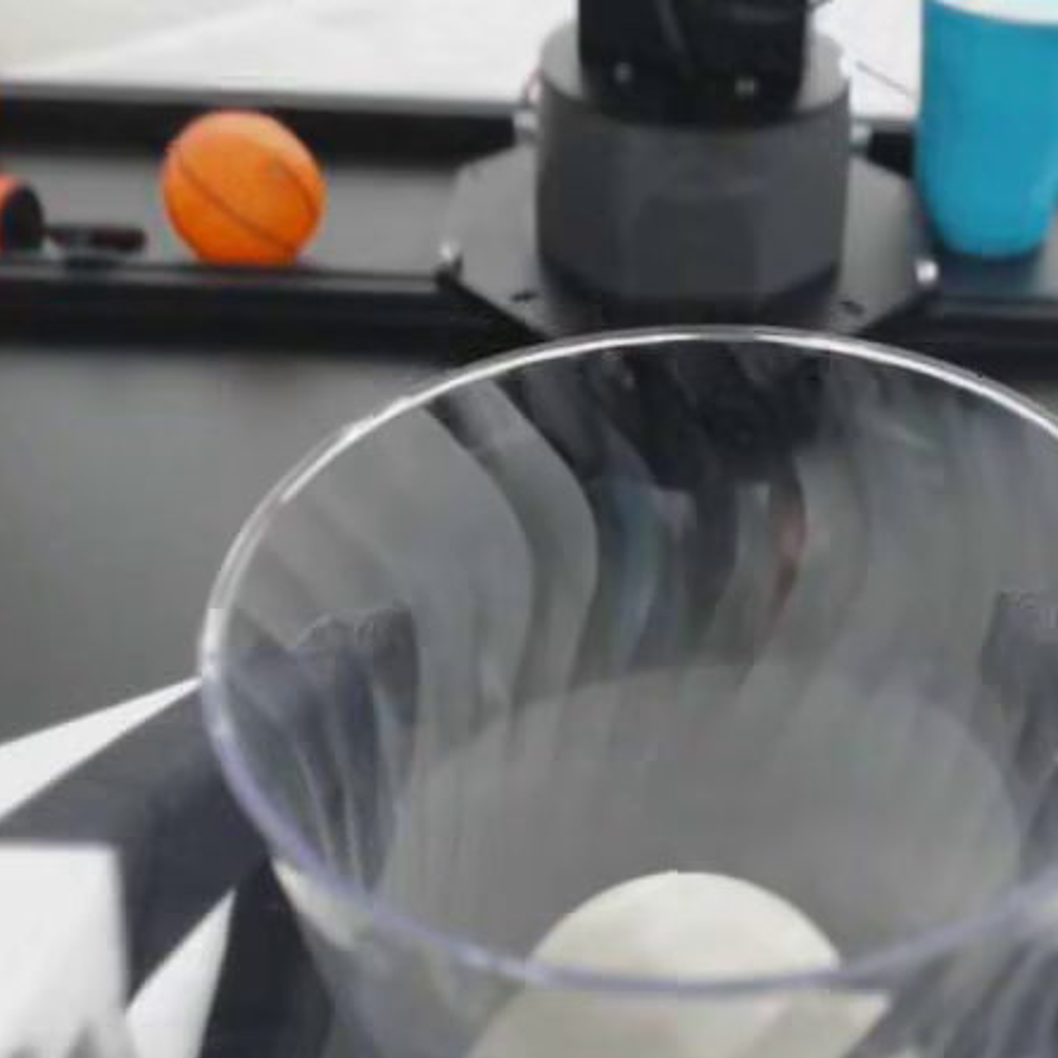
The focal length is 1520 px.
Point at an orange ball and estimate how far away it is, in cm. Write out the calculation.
Location: (241, 184)
Edges: (162, 187), (324, 187)
Size in pixels = 324 - 162 = 162 px
True size ~ 6.3 cm
Distance = focal length * true size / size in pixels = 1520 * 6.3 / 162 = 59.1 cm
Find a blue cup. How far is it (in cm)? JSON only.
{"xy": [1006, 65], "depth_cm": 61.3}
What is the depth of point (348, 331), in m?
0.60
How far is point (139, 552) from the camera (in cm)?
49.2
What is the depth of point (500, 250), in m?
0.61
